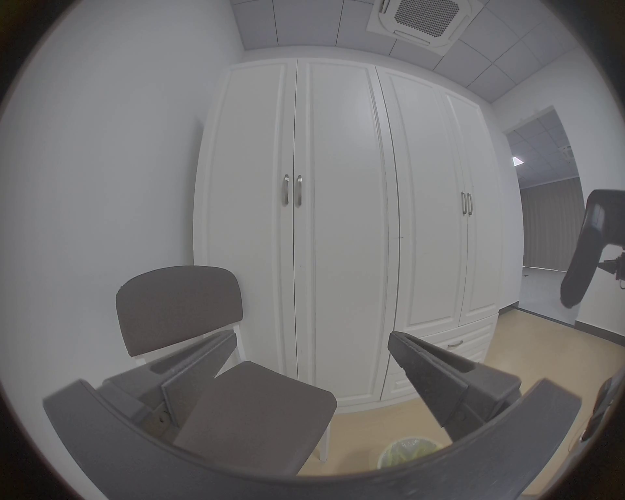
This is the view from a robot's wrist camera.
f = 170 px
What's the length of the vector from the surface at (326, 387) to the surface at (380, 385) (inches)? No need to be exact. Use a full sentence. -> From the surface at (326, 387) to the surface at (380, 385) it is 10 inches.
What is the depth value of the surface at (326, 387) (inches)? No need to be exact. Use a full sentence. -> In this image, the depth of the surface at (326, 387) is roughly 24 inches.
What depth does the camera see the surface at (380, 385) at (inches)? No need to be exact. Use a full sentence. -> Judging by eye, the surface at (380, 385) is 25 inches from the camera.
What's the z-distance of the surface at (335, 331) from the camera (inches)? No need to be exact. Use a full sentence. -> From the lens, the surface at (335, 331) is about 24 inches away.
depth of the surface at (314, 255)
Use inches. No need to be exact. Use a full sentence. -> Judging by eye, the surface at (314, 255) is 23 inches from the camera.
Not the pixel distance, the real one: how far is the surface at (224, 230) from the surface at (335, 331) (inches)? No need to be exact. Use a full sentence. -> The surface at (224, 230) and the surface at (335, 331) are 22 inches apart.
What's the camera depth reading for the surface at (224, 230) (inches)? No need to be exact. Use a full sentence. -> The camera sees the surface at (224, 230) at a depth of 23 inches.
